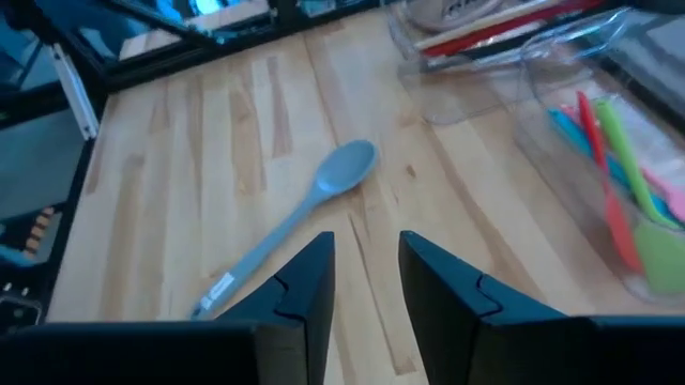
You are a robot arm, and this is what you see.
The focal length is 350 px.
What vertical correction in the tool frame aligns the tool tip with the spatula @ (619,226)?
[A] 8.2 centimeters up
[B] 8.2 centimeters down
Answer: B
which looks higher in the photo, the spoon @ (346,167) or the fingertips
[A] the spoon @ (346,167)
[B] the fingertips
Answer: A
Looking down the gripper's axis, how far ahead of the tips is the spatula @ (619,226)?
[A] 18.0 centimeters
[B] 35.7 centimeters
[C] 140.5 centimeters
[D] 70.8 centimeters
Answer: A
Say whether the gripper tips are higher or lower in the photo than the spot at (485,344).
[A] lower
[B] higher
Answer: B
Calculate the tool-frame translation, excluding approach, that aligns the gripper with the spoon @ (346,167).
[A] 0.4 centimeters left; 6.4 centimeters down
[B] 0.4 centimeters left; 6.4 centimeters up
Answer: A
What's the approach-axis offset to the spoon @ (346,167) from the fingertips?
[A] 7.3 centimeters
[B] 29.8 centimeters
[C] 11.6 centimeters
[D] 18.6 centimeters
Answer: B
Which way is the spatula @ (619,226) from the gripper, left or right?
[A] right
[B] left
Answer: A
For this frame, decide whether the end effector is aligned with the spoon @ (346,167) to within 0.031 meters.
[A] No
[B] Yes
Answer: A
